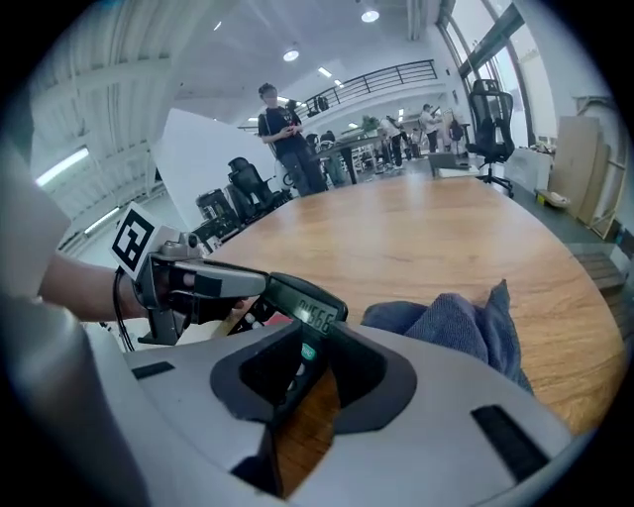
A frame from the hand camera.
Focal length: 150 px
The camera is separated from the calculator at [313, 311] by 4.9 in.
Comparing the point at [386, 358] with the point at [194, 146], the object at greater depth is the point at [194, 146].
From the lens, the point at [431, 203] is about 11.8 in away.
